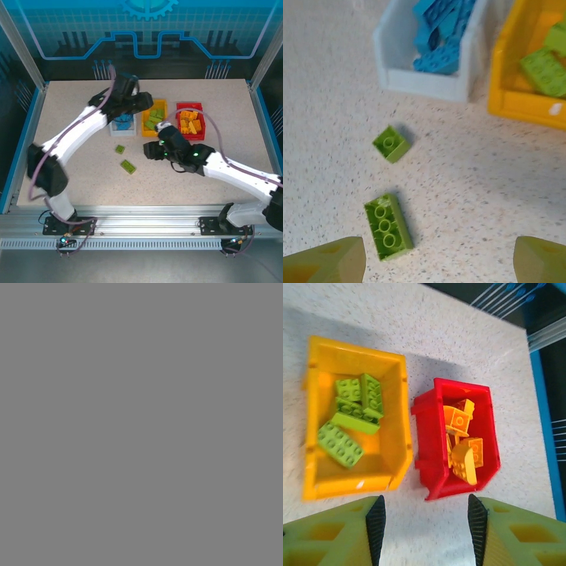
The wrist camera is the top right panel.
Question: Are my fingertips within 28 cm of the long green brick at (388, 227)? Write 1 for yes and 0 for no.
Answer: 1

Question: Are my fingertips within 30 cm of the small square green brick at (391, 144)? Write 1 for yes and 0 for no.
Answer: 1

